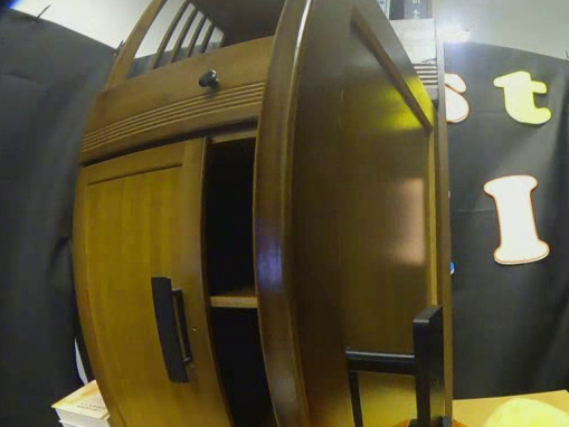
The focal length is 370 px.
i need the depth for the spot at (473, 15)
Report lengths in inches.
48
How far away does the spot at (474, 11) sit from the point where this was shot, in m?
1.22
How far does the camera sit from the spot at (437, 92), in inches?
14
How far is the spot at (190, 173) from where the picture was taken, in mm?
466
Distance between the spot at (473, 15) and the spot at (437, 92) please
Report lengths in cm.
134
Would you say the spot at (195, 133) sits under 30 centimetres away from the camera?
No.
